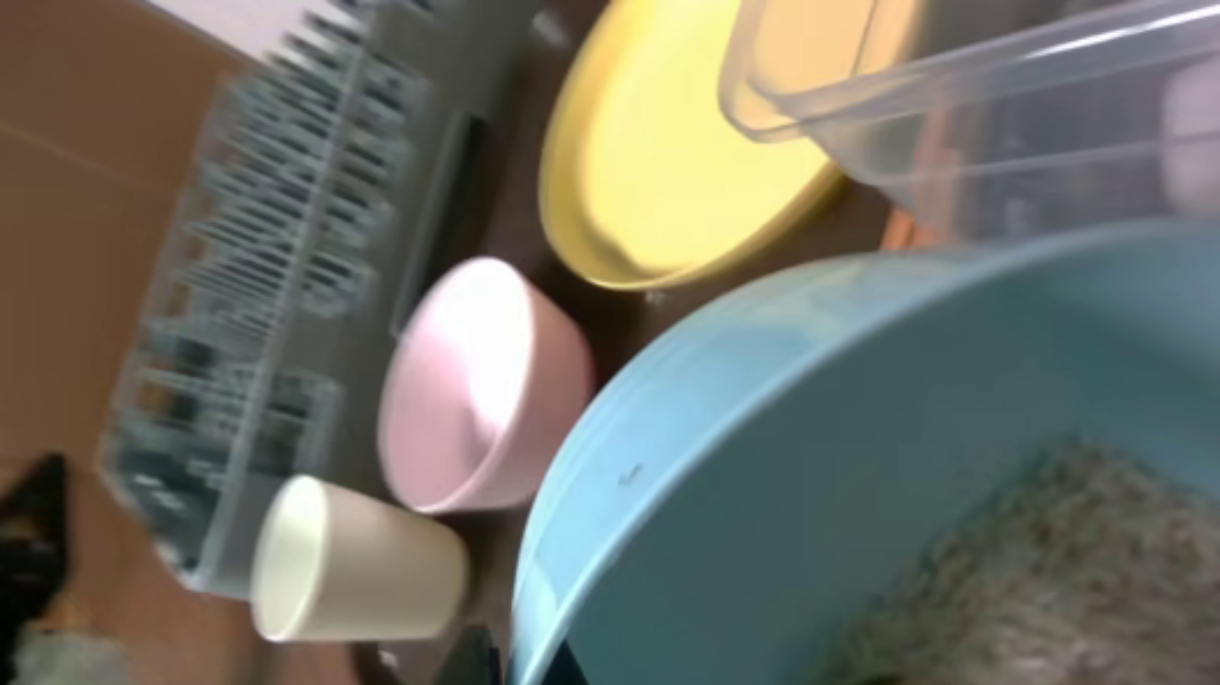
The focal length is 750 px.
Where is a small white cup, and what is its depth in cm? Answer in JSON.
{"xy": [359, 563], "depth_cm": 33.3}
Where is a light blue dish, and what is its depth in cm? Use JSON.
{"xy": [860, 392], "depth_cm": 12.1}
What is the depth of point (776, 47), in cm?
15.0
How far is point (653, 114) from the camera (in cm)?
34.7
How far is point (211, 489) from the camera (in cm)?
67.4
